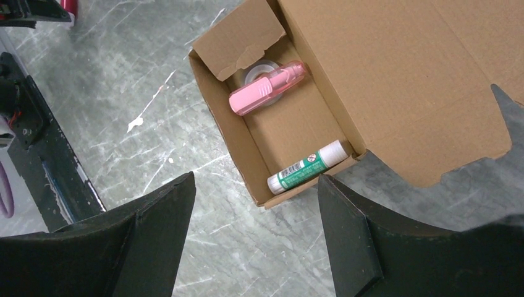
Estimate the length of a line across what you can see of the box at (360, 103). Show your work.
Physical span ≈ 23.5 cm
Edge pixels: (207, 103), (497, 103)
Span in pixels = 497 - 207 = 290 px
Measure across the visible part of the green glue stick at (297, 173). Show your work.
Physical span ≈ 8.0 cm
Edge pixels: (270, 189), (343, 148)
Span in pixels = √((343 - 270)² + (189 - 148)²) = 84 px
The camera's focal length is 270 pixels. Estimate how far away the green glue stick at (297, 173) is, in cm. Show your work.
Depth = focal length × physical span / span in pixels = 270 × 8.0 / 84 = 25.7 cm
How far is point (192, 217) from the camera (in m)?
0.327
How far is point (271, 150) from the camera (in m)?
0.291
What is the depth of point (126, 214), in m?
0.087
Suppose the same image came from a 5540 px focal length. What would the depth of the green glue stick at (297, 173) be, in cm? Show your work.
Depth = focal length × physical span / span in pixels = 5540 × 8.0 / 84 = 527.6 cm
